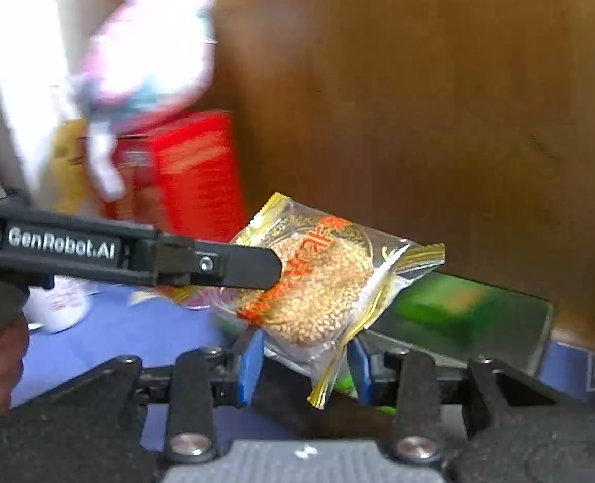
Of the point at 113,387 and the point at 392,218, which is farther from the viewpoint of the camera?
the point at 392,218

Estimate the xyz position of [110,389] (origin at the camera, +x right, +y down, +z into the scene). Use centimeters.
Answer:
(-4.0, 3.2, 7.1)

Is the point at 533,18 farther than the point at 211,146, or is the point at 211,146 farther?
the point at 211,146

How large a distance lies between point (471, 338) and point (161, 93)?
0.31 metres

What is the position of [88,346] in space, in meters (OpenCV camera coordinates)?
(-0.228, 0.115, 0.362)

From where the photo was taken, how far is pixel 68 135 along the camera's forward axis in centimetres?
44.0

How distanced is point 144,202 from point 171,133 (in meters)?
0.07

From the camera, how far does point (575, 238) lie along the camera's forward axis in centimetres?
23.7

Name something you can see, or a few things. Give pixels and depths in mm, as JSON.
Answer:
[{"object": "plush toy", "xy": [148, 62], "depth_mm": 284}]

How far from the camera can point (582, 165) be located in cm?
20.9

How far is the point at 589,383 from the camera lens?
21.9cm

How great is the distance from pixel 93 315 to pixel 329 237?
0.36 meters

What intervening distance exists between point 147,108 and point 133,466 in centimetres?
32.3

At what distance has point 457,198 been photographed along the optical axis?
0.944 ft

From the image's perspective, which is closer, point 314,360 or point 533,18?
point 314,360

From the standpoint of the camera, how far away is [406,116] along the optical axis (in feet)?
0.92

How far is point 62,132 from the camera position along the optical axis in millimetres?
449

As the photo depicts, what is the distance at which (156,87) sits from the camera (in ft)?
0.98
